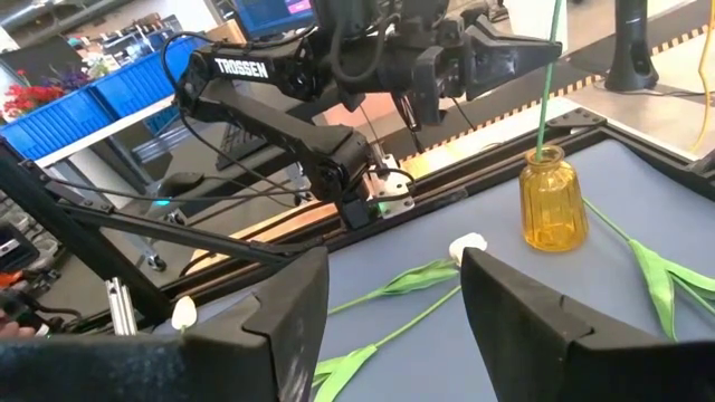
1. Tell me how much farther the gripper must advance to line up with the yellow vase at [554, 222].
About 250 millimeters.
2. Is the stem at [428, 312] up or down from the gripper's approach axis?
Down.
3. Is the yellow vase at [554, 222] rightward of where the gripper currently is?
Yes.
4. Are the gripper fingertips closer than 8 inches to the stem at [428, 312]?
No.
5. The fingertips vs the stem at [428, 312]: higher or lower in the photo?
Higher.
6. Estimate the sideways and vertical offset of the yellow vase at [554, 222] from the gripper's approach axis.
188 millimeters to the right / 95 millimeters down.
